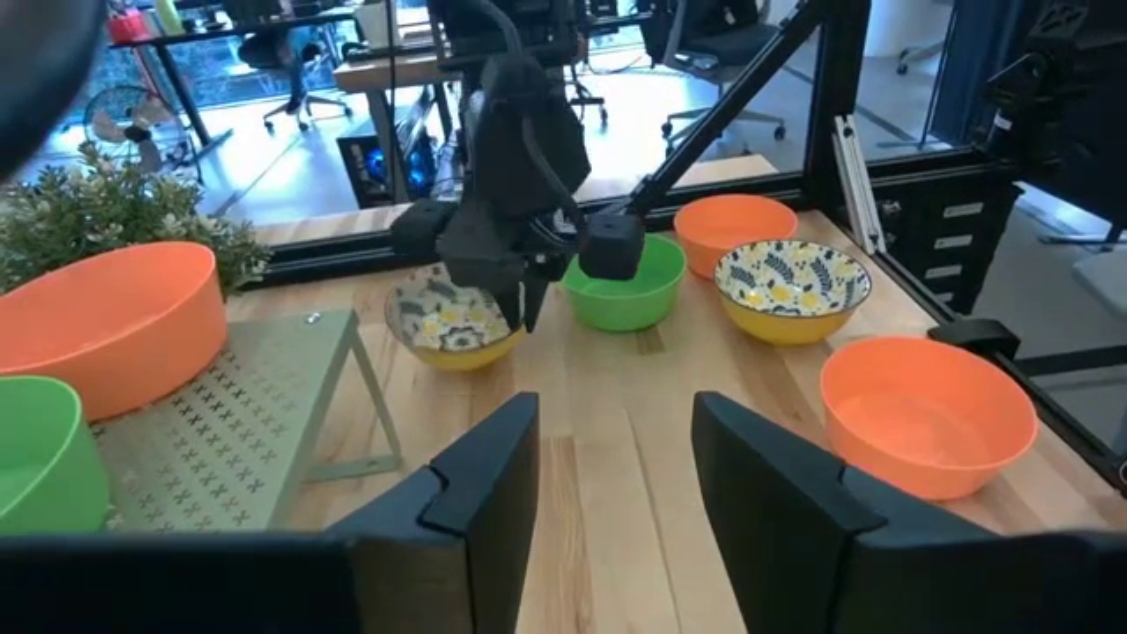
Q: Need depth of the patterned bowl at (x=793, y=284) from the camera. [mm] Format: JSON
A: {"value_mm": 506}
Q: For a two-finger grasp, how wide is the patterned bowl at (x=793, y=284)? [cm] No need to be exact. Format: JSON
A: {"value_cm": 11}
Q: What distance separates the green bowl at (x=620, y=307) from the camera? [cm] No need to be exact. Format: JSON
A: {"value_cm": 49}
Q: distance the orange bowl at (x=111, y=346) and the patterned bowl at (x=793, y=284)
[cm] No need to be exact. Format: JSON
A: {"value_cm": 48}
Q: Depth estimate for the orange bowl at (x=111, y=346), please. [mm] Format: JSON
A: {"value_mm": 261}
